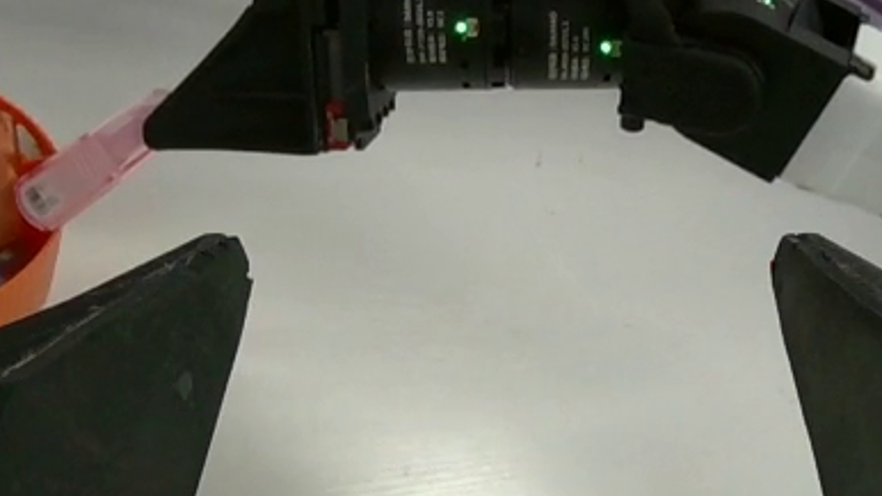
gripper advance to level with the pink marker at pixel (58, 193) (inches): 6
sideways offset of the pink marker at pixel (58, 193) from fingertips (inches; use signs: + is right): -8
